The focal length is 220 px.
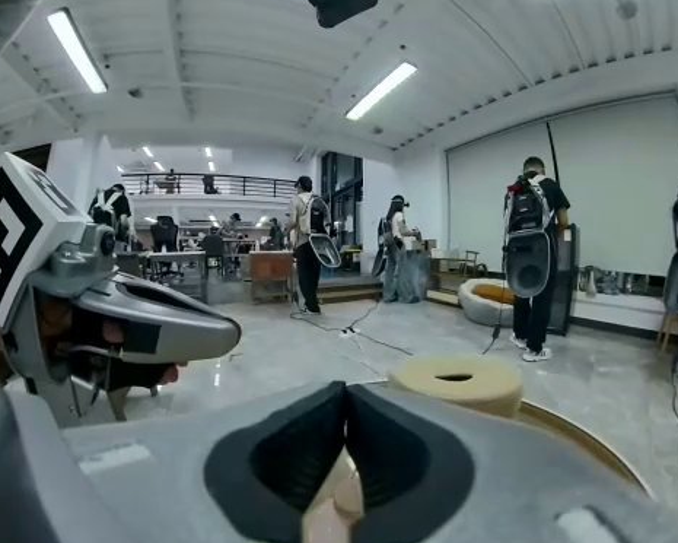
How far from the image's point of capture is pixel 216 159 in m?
7.02

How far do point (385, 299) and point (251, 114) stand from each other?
12.234 feet

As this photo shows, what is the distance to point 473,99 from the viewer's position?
2423mm

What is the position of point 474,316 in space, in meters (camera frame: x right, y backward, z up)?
(1.550, -2.254, -0.505)

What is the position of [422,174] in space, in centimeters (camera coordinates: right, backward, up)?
(158.6, -388.6, 186.6)

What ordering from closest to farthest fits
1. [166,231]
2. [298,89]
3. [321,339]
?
[321,339], [298,89], [166,231]

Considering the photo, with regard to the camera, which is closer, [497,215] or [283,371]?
[283,371]

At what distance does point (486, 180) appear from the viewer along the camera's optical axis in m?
2.98

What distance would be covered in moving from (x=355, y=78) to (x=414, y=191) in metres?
2.44

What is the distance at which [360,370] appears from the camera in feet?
4.65

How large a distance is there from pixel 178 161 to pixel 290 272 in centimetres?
714.9

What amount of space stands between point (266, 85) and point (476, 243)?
3900mm

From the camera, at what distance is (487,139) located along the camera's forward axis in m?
2.83

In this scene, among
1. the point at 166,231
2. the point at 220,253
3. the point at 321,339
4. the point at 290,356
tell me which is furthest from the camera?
the point at 220,253

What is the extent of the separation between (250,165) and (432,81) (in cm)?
666.1

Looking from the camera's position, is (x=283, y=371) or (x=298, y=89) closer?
(x=283, y=371)

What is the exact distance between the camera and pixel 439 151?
3489 millimetres

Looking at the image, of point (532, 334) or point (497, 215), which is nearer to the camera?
point (532, 334)

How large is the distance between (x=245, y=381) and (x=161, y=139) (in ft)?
24.87

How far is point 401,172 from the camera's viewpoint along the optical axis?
14.291 feet

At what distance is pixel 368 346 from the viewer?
1.80 m

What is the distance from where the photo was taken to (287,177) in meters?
7.63

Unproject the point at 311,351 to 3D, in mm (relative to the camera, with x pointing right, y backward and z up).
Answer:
(-224, -1705, -640)
